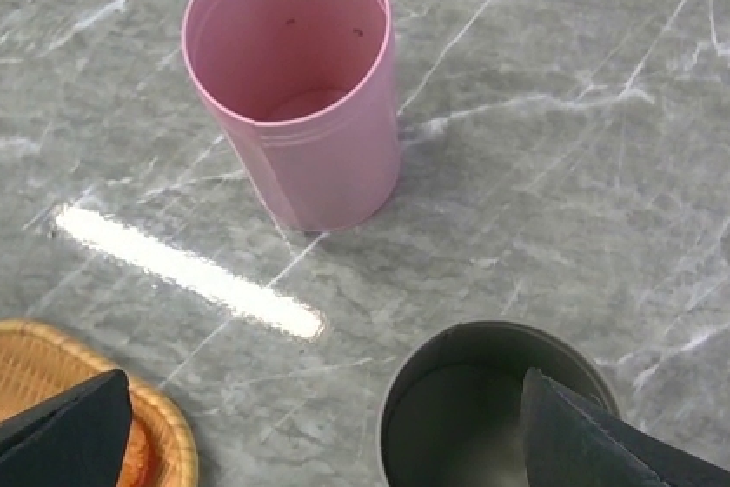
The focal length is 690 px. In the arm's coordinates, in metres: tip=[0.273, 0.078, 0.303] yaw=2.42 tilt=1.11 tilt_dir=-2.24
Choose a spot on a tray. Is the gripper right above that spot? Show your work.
Tray: at (13, 364)
Spot straight below the gripper: (388, 441)
Gap right in the picture ≈ -0.248 m
Gap up in the picture ≈ 0.048 m
Picture right, in the arm's axes = (cos(yaw), sin(yaw)) = (cos(2.42), sin(2.42)) = (-0.751, 0.661)
Picture up, in the arm's axes = (-sin(yaw), cos(yaw)) = (-0.661, -0.751)
Move = gap right × picture right + gap up × picture up = -0.248 × (-0.751, 0.661) + 0.048 × (-0.661, -0.751) = (0.155, -0.200) m
Goal = tip + move = (0.273, 0.078) + (0.155, -0.200) = (0.428, -0.122) m
Length of the move = √(0.155² + (-0.200)²) = 0.253 m
Lined up (within 0.02 m)? 0.253 ≥ 0.02, so no
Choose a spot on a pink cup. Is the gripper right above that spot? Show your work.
Pink cup: at (287, 33)
Spot straight below the gripper: (388, 441)
Gap right in the picture ≈ -0.056 m
Gap up in the picture ≈ 0.240 m
Picture right, in the arm's axes = (cos(yaw), sin(yaw)) = (cos(2.42), sin(2.42)) = (-0.751, 0.661)
Picture up, in the arm's axes = (-sin(yaw), cos(yaw)) = (-0.661, -0.751)
Move = gap right × picture right + gap up × picture up = -0.056 × (-0.751, 0.661) + 0.240 × (-0.661, -0.751) = (-0.117, -0.217) m
Goal = tip + move = (0.273, 0.078) + (-0.117, -0.217) = (0.156, -0.139) m
Length of the move = √((-0.117)² + (-0.217)²) = 0.247 m
Lined up (within 0.02 m)? 0.247 ≥ 0.02, so no
